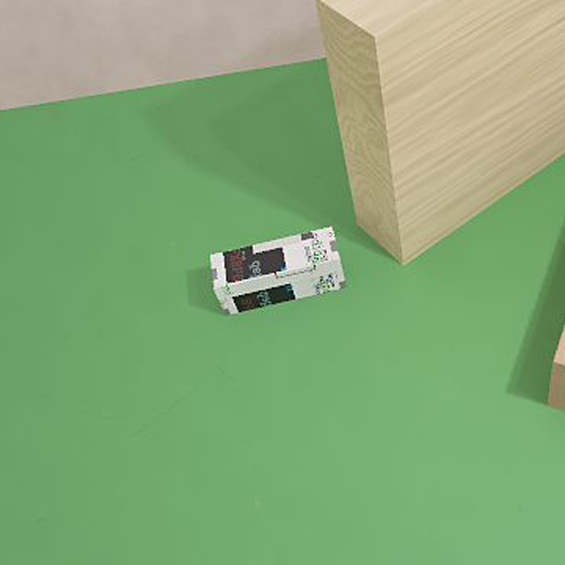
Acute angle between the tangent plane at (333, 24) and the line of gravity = 0°
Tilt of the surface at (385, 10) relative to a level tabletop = 0°
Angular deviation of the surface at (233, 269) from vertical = 90°
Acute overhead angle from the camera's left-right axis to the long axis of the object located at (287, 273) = 8°
